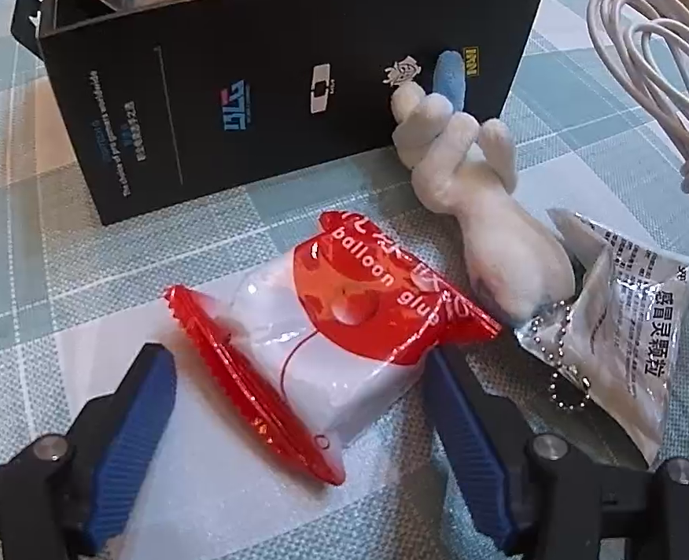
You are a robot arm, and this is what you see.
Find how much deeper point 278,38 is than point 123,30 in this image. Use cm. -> 2.5 cm.
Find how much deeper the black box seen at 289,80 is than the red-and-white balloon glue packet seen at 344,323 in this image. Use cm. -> 2.1 cm.
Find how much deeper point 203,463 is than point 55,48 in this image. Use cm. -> 2.2 cm.
